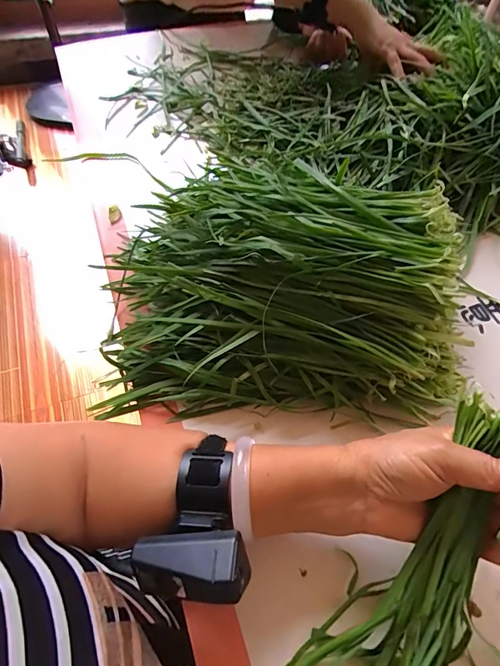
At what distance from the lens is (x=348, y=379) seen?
0.33 metres

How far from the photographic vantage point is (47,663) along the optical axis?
0.565ft

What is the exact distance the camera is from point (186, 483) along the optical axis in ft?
0.83

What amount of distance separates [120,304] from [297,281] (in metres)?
0.19

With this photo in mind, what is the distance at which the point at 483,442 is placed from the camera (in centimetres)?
24.7

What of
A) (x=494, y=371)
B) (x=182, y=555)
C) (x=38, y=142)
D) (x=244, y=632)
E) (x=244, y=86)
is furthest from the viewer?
(x=38, y=142)

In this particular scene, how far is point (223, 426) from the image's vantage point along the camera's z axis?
339 mm

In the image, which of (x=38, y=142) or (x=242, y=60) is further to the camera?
(x=38, y=142)

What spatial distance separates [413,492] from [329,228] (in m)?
0.21

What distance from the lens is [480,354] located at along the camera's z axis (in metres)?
0.39

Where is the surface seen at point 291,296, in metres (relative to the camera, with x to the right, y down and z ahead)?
(0.035, -0.031, 0.319)

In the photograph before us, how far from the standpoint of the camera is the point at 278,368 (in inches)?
13.17

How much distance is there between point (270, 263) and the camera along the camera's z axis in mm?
317

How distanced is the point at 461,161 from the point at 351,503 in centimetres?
45.9

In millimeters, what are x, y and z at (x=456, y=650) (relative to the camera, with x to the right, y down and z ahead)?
(138, 212, 253)

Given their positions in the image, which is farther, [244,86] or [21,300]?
[21,300]

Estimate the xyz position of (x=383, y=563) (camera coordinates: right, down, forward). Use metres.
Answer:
(0.101, 0.173, 0.286)

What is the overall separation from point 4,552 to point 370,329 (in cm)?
27.6

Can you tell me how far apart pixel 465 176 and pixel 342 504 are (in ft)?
1.48

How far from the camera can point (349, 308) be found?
0.31 m

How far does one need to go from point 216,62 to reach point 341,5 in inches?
9.97

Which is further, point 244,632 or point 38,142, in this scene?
point 38,142

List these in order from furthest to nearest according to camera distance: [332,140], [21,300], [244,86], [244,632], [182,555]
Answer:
[21,300] → [244,86] → [332,140] → [244,632] → [182,555]
